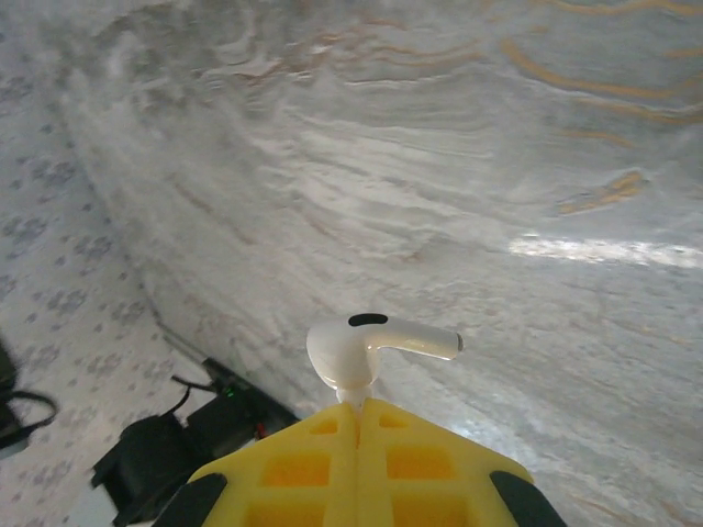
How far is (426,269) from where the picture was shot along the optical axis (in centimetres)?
18.0

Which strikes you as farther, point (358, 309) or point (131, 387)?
point (131, 387)

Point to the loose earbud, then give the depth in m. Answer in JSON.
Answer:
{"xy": [368, 346], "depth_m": 0.091}

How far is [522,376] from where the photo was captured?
0.168 metres

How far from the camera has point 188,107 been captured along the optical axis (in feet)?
0.888

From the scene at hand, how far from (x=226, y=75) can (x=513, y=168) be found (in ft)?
0.533

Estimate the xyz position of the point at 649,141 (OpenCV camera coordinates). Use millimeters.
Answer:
(71, -29, 102)

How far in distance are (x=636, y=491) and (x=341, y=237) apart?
0.512ft

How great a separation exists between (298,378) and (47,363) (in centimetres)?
47.8

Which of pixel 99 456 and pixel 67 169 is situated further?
pixel 99 456

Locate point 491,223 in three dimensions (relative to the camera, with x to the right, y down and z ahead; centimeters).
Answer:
(4.7, -1.3, 14.6)

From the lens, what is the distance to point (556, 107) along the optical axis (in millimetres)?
114

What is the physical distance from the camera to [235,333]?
0.417 metres

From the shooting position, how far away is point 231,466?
66mm

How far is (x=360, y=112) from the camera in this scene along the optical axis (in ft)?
0.545

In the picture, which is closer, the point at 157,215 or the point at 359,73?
the point at 359,73

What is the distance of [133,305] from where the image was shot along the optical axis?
678mm
